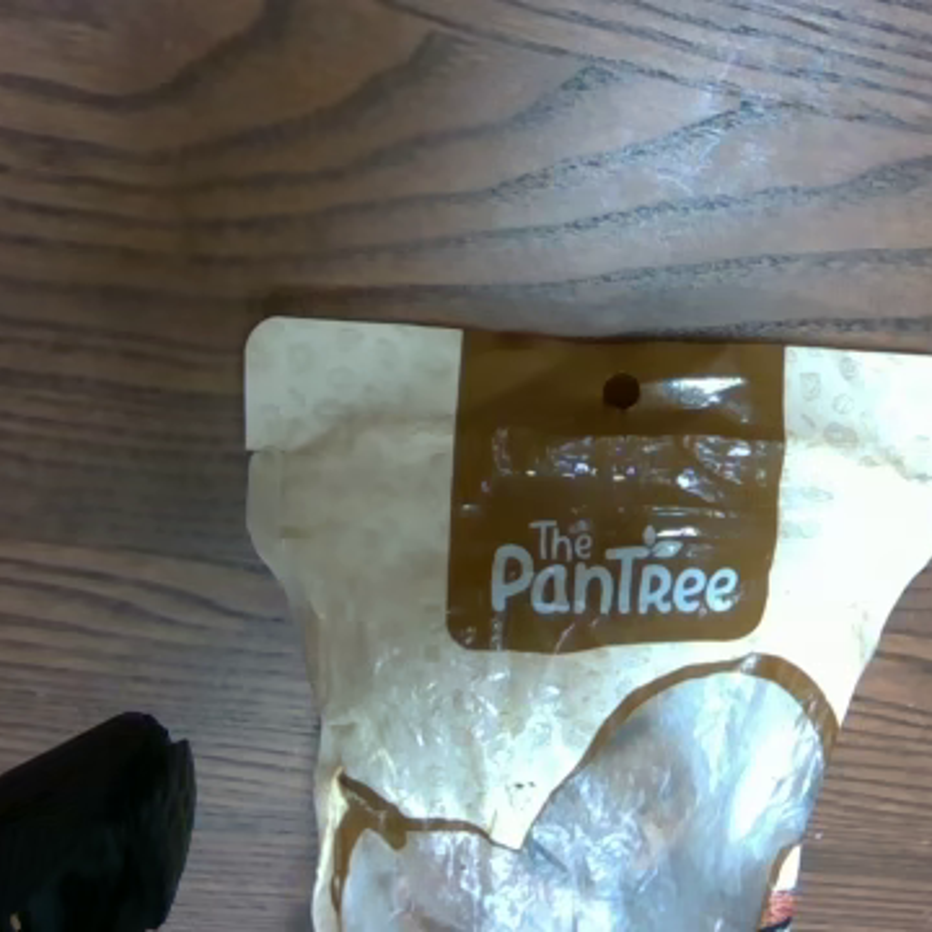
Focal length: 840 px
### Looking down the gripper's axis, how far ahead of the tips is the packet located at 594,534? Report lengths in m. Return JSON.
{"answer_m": 0.078}

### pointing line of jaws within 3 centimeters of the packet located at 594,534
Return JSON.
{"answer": true}

